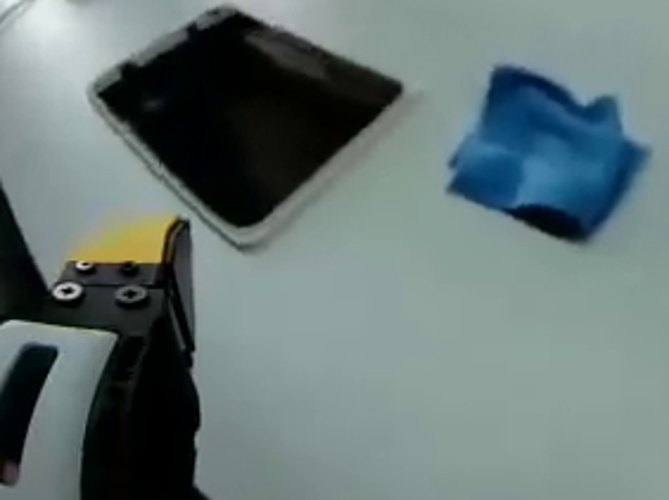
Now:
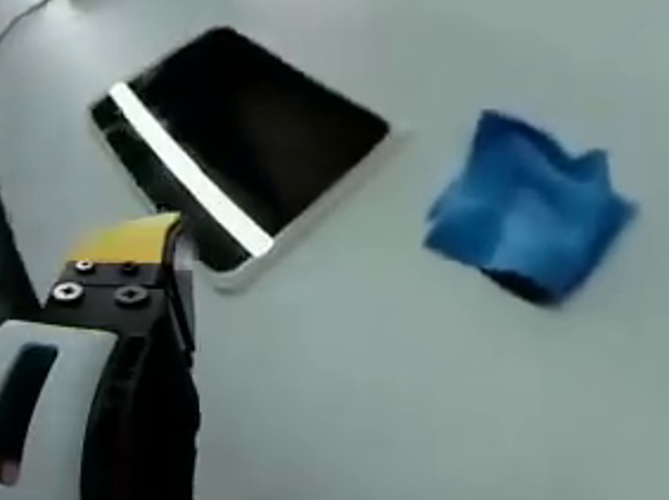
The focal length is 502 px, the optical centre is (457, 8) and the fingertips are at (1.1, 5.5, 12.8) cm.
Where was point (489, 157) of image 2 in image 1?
[504, 108]
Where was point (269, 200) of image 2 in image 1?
[282, 161]
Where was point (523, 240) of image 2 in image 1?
[545, 178]
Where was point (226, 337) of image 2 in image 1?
[240, 297]
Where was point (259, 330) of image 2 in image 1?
[275, 288]
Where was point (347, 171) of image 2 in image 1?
[361, 131]
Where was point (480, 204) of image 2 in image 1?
[498, 151]
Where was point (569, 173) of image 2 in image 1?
[582, 117]
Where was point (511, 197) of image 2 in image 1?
[529, 142]
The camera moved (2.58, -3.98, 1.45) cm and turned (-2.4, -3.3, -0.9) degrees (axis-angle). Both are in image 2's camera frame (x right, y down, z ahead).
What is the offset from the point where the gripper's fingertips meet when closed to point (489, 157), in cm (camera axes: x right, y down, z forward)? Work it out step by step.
Same point in image 1: (504, 108)
Lens distortion: small
Corrected for the turn = (504, 108) rotated by (2.4, 3.3, 0.9) degrees = (531, 88)
Shift in y = 88 - 157 = -69 px
Pixels from centre = 88 - 8 = 80 px
Depth = (focal length · move down - pixels from centre · move ahead) / shift = (502 · (-3.98) - 80 · 1.45) / (-69) = (-1997.96 - 116) / (-69) = -2113.96 / (-69) = 30.6 cm
Right of the camera ≈ 2.0 cm
Down from the camera ≈ 9.4 cm
From the fingertips = (right, down, depth) - fingertips = (2.0, 9.4, 30.6) - (1.1, 5.5, 12.8) = (0.9, 3.9, 17.8) cm
Between the fingers? no
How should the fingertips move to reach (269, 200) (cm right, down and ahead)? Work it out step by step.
Same point in image 1: (282, 161)
Lens distortion: too large to triangulate
Estimated depth ≈ 27.5 cm
Right of the camera ≈ -11.5 cm
Down from the camera ≈ 11.7 cm
From the fingertips = (right, down, depth) - fingertips = (-11.5, 11.7, 27.5) - (1.1, 5.5, 12.8) = (-12.6, 6.2, 14.7) cm
Between the fingers? no
